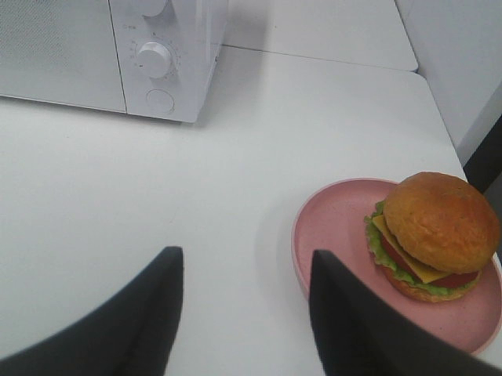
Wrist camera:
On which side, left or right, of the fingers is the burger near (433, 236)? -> right
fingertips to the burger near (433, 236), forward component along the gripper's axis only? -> 18.9 centimetres
